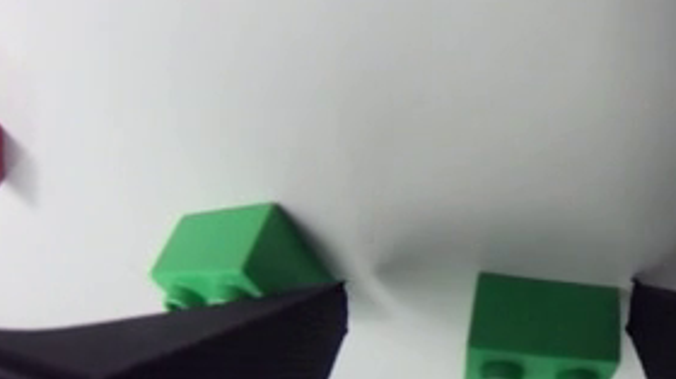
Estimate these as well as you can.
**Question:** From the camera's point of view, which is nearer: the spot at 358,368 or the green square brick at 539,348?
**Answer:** the green square brick at 539,348

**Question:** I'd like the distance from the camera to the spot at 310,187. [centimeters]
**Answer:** 11.0 centimeters

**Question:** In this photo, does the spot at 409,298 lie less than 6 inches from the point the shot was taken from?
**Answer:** yes

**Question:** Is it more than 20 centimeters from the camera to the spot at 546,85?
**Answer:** no

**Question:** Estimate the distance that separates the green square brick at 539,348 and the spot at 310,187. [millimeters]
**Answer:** 55 millimeters

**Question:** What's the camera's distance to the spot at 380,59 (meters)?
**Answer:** 0.083 meters

